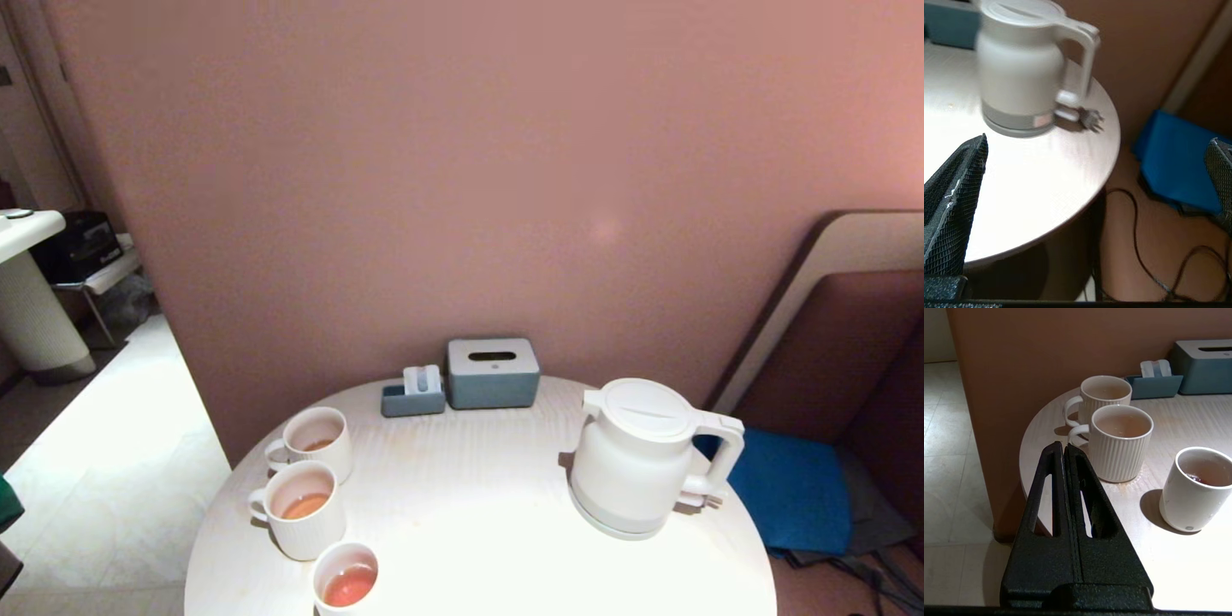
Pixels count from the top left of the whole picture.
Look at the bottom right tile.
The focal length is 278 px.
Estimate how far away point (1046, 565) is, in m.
0.074
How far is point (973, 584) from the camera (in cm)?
108.3
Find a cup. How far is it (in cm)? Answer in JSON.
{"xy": [1198, 487], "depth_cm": 32.6}
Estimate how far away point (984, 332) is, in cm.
65.0
